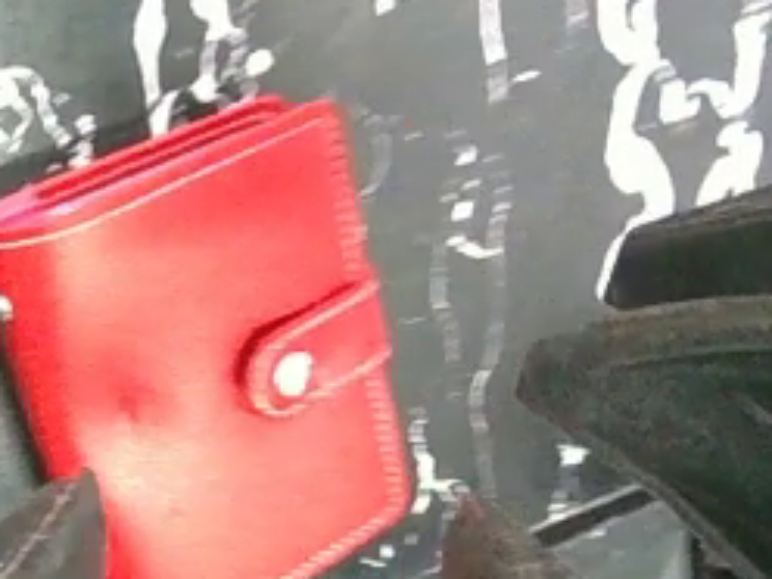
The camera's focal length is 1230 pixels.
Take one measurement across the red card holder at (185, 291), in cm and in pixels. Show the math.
Actual size ~ 7.9 cm
Edge pixels: (36, 438), (383, 318)
Apparent size = sqrt((383 - 36)**2 + (438 - 318)**2) = 367 px
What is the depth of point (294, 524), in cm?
27.2
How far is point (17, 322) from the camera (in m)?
0.225
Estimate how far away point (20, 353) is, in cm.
23.0
